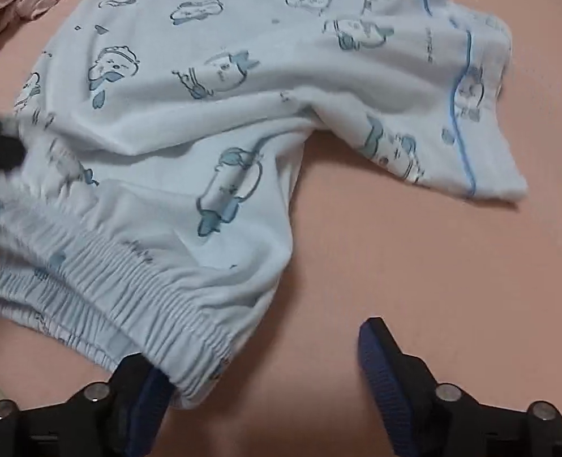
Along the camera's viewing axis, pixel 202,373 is 91 mm out.
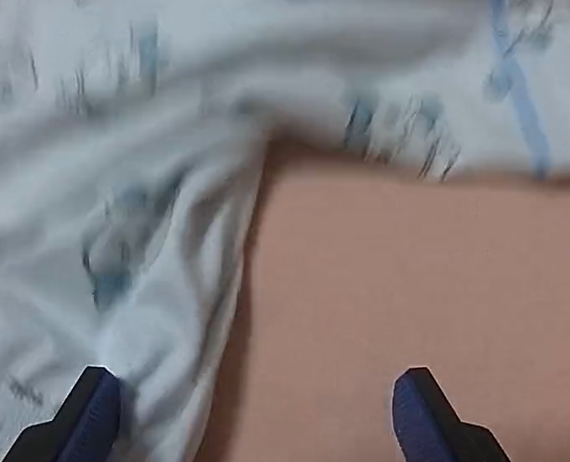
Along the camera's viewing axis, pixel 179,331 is 118 mm out.
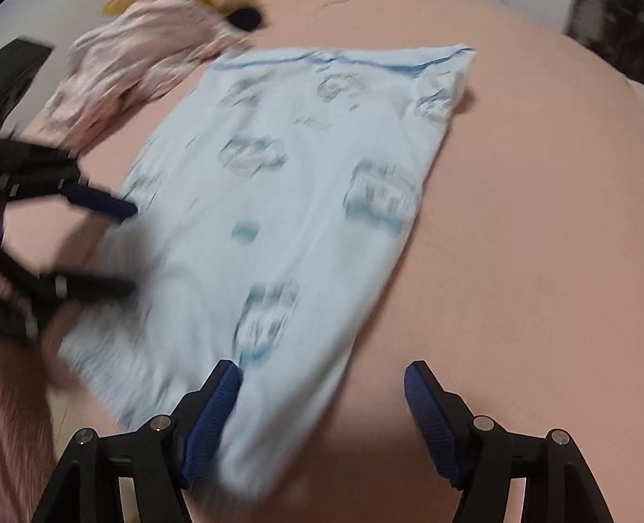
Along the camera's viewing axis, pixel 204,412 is 69 mm out.
